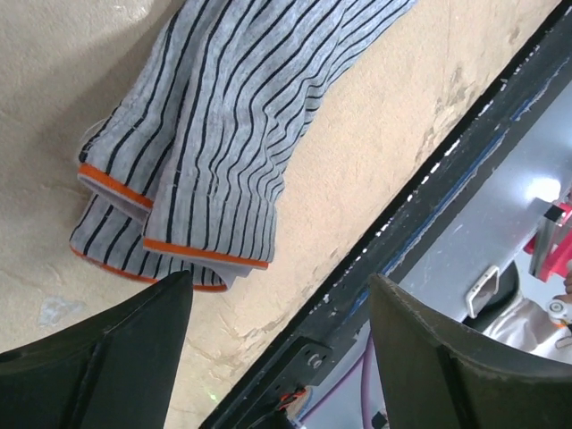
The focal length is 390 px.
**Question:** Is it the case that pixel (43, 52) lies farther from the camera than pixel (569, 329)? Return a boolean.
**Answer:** false

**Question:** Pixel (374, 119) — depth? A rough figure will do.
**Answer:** approx. 9 inches

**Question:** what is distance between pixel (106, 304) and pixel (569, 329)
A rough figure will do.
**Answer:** approx. 43 inches

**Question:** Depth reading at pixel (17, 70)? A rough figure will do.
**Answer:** approx. 5 inches

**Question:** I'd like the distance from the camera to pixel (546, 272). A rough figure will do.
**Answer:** approx. 38 inches

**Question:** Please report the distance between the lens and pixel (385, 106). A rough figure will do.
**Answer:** approx. 9 inches

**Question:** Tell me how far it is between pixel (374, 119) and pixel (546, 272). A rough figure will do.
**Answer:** approx. 38 inches

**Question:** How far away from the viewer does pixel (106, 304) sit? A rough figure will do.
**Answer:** approx. 7 inches

